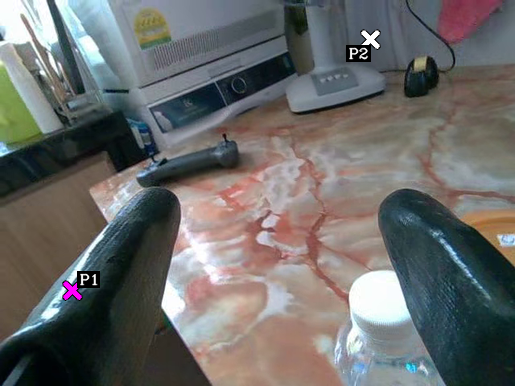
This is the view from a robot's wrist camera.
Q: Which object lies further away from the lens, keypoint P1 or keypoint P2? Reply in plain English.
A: Given keypoint P1 and keypoint P2, the farther one from the lens is keypoint P2.
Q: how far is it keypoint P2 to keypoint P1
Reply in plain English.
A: Straight-line distance, keypoint P2 to keypoint P1: 88.0 centimetres.
